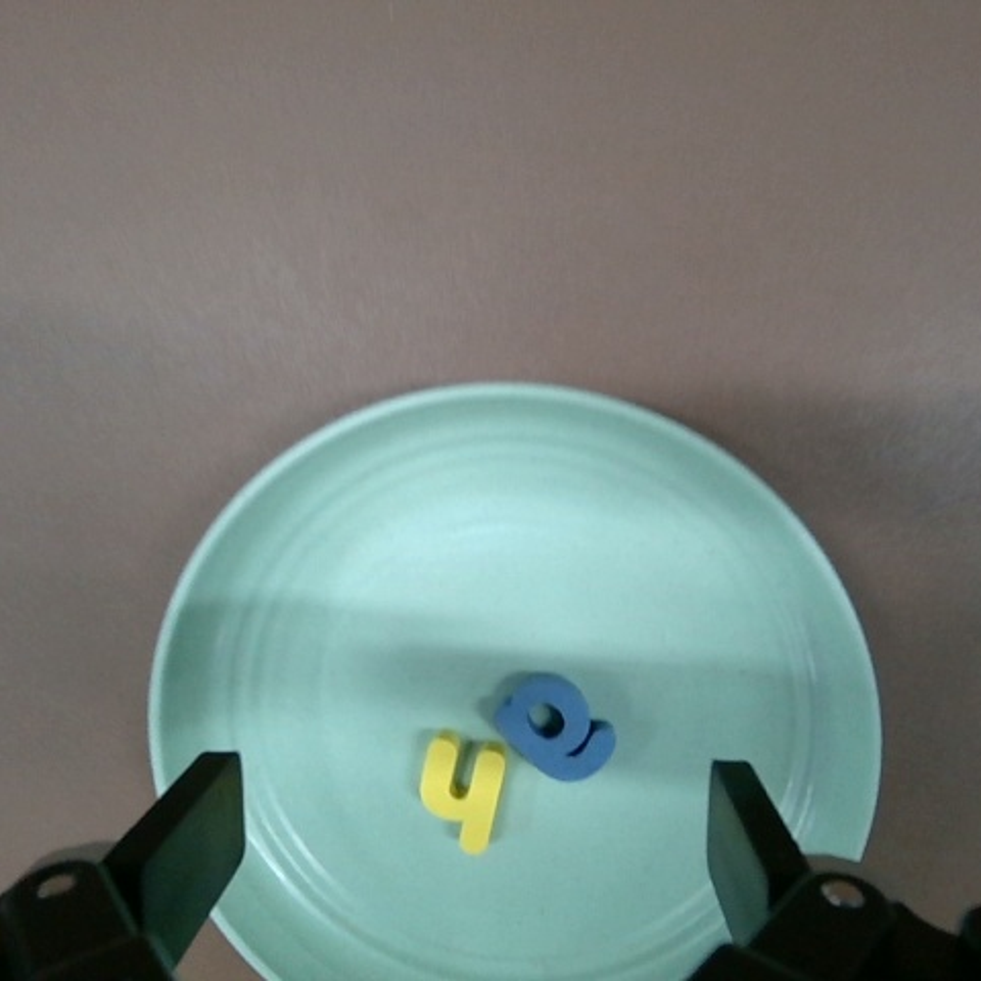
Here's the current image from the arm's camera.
**Question:** If the goal is clearance from the blue a-like letter, is the correct sideways move for the gripper right or left?
A: left
B: right
**Answer:** A

**Question:** Would the green plate at (479, 481) be close enough for the gripper if its fingertips can move just 4cm?
A: No
B: Yes
**Answer:** A

**Question:** quick one: in the image, would the green plate at (479, 481) go down or up to get to the blue a-like letter?
A: up
B: down
**Answer:** B

